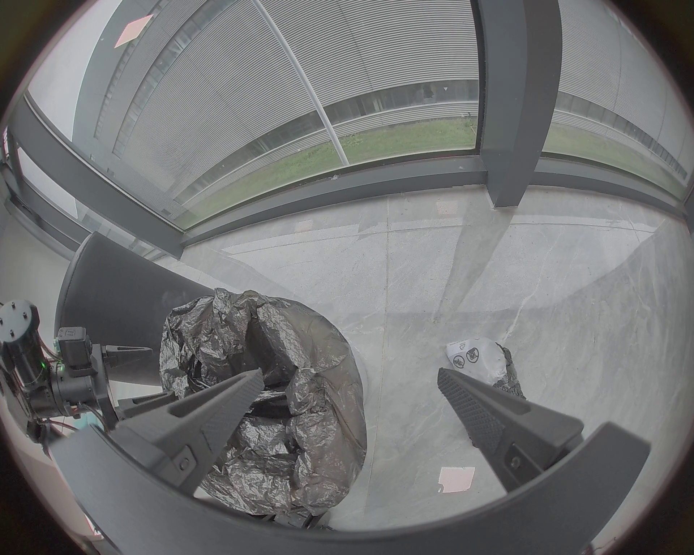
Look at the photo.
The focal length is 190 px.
closest to lens, the spot at (403, 422) or the spot at (344, 136) = The spot at (403, 422)
the spot at (402, 425) or the spot at (384, 235) in front = The spot at (402, 425)
more remote of the spot at (197, 230) and the spot at (360, 336) = The spot at (197, 230)
the spot at (252, 207) camera distance = 61.4 centimeters
